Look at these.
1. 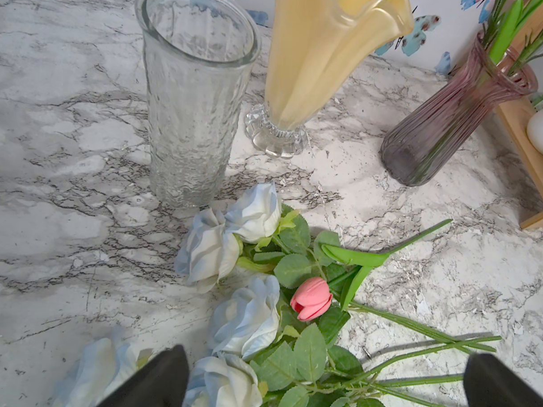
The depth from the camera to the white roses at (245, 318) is 254 mm.
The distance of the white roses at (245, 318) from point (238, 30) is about 211 mm.
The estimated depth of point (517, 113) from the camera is 543 mm.
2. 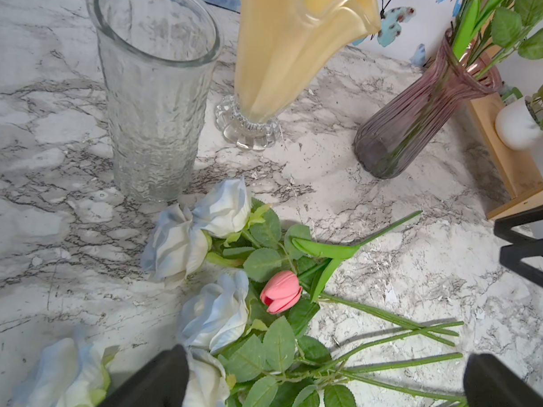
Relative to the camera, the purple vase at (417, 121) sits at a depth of 381 mm.
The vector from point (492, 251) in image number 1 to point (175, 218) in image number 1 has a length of 499 mm.
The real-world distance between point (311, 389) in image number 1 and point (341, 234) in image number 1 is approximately 181 mm.
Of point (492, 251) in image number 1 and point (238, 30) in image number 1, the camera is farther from point (492, 251) in image number 1.
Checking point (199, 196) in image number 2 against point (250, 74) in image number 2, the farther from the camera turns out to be point (199, 196) in image number 2.
